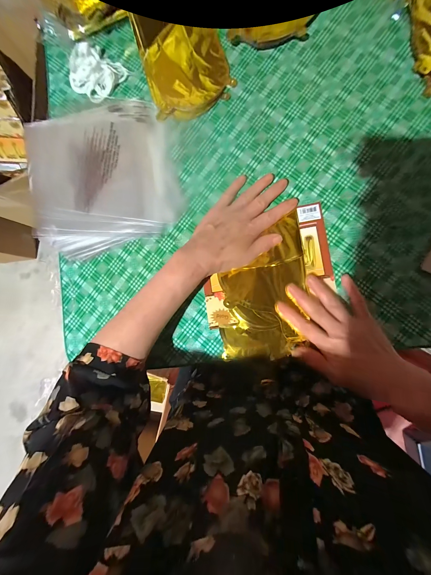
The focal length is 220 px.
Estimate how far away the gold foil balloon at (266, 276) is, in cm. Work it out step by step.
Edge pixels: (277, 222), (282, 357)
Physical span ≈ 20.4 cm
Span in the image = √((282 - 277)² + (357 - 222)²) = 135 px
Depth = focal length × physical span / span in the image = 220 × 20.4 / 135 = 33.2 cm
